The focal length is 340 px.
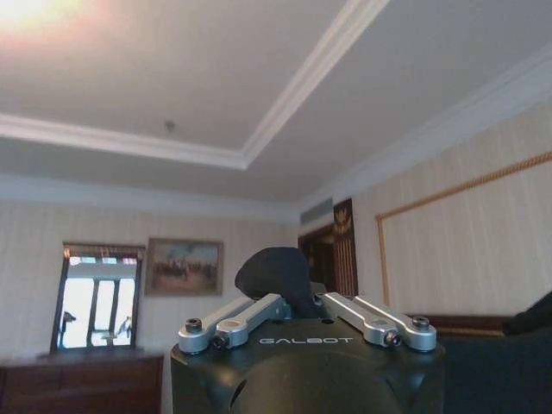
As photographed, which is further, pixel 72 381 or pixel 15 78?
pixel 72 381

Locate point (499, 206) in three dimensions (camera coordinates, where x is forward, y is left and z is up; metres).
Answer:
(1.894, -1.255, 0.024)

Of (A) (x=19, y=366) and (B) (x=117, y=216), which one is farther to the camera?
(B) (x=117, y=216)

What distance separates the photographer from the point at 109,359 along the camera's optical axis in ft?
9.01

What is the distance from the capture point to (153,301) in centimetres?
339.9

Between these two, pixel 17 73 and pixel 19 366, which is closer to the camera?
pixel 17 73

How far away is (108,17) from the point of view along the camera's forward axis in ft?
5.29

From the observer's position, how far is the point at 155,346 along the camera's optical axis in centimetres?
330.8

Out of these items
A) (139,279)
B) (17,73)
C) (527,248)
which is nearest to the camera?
(527,248)

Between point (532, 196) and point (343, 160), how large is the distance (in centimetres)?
150.6

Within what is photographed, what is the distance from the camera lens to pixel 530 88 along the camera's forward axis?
1.81 m

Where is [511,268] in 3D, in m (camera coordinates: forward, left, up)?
(1.801, -1.258, -0.310)

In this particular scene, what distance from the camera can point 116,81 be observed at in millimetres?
2057

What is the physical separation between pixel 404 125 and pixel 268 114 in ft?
3.25

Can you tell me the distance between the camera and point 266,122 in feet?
8.26

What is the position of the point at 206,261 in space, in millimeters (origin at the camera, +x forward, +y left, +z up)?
(3708, 766, -555)

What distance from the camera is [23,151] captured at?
2.64m

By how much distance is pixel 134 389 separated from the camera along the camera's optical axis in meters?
2.74

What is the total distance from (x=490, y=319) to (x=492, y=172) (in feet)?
2.70

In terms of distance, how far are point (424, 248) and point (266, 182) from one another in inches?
66.27

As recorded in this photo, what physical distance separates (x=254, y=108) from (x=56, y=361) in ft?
8.06

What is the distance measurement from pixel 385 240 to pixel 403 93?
1.17 m

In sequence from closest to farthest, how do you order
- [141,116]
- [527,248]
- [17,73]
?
[527,248] → [17,73] → [141,116]
